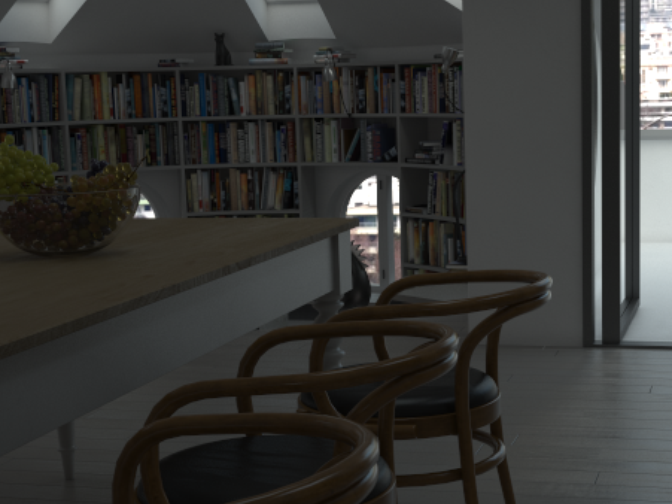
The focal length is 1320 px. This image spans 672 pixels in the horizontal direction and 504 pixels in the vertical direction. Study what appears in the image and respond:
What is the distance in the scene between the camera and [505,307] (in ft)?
9.36

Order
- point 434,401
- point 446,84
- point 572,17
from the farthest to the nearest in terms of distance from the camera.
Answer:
point 446,84, point 572,17, point 434,401

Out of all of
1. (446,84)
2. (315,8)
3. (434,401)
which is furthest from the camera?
(315,8)

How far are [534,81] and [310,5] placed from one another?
17.0ft

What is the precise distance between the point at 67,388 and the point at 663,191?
773 cm

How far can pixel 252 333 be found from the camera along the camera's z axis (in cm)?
648

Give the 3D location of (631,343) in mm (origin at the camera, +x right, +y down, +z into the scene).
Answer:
(1313, 407, 5788)

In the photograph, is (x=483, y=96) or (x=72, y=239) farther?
(x=483, y=96)

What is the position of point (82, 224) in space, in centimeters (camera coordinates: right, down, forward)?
(-56, -6, 298)

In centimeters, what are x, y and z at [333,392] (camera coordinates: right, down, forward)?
(-1, 32, 299)

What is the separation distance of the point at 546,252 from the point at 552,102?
662mm

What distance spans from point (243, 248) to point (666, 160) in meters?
6.83

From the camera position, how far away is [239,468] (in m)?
2.40

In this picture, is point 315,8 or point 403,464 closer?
point 403,464

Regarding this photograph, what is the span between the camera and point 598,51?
26.3 ft

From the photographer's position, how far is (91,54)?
10.7 m

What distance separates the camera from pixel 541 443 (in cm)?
428

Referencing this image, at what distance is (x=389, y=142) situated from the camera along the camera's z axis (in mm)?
10417

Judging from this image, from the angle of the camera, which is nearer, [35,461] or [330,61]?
[35,461]

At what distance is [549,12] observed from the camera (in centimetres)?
570

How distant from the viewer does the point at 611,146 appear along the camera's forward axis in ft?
18.7

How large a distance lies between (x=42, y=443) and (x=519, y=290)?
2275 millimetres

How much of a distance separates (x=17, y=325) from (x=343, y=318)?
33.5 inches
